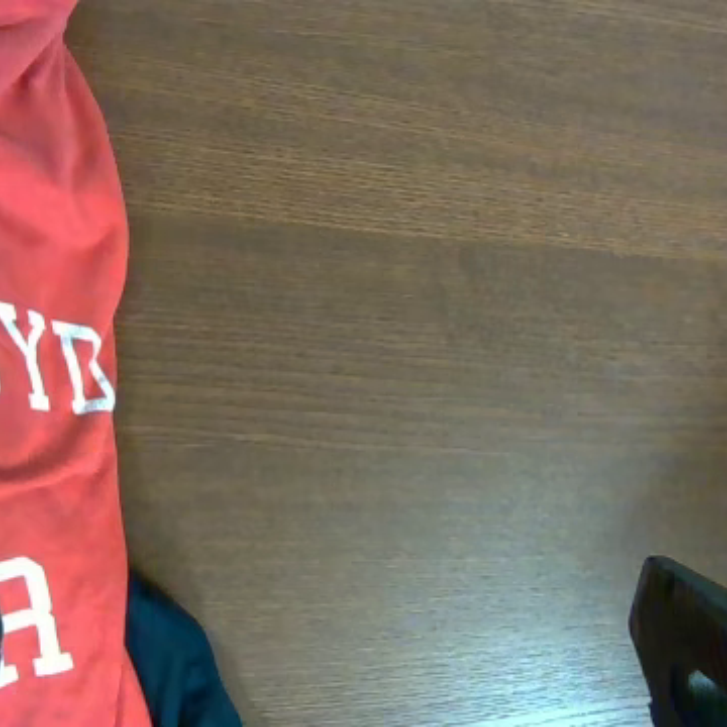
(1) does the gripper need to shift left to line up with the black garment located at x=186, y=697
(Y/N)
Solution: Y
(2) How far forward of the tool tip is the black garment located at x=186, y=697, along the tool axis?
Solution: around 123 mm
